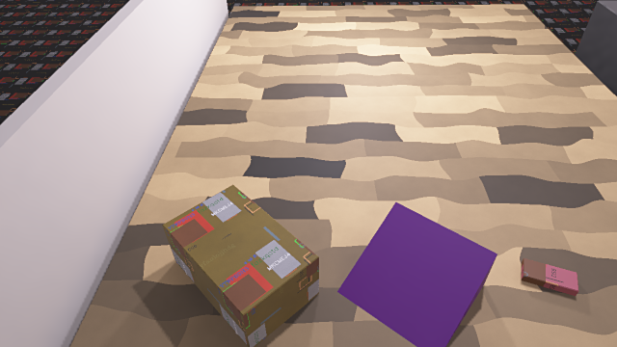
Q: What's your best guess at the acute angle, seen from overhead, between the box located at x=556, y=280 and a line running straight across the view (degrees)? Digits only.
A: 22
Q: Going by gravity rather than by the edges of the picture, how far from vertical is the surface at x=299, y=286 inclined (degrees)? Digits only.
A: 0
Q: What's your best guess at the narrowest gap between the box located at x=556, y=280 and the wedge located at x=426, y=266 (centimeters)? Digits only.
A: 4.0
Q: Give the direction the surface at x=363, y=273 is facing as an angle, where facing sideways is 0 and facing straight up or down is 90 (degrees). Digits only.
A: 64
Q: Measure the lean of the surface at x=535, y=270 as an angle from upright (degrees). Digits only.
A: 90
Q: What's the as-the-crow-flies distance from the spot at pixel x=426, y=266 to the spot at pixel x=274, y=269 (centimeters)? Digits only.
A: 15.9
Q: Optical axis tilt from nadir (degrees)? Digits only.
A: 49
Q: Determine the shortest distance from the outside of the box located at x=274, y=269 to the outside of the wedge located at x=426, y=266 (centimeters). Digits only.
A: 1.9
